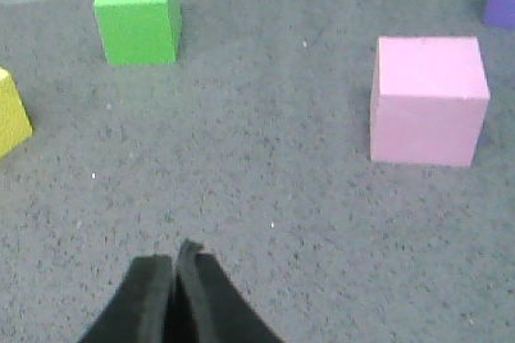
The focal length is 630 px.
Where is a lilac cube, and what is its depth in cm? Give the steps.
Pixel: (429, 92)
Endpoints: (429, 37), (429, 163)
Span in pixels = 163 - 37 = 126 px
Actual span: about 8.3 cm
Distance = focal length * actual span / span in pixels = 630 * 8.3 / 126 = 41.5 cm
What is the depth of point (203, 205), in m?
0.42
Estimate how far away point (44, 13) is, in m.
0.62
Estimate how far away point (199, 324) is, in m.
0.09
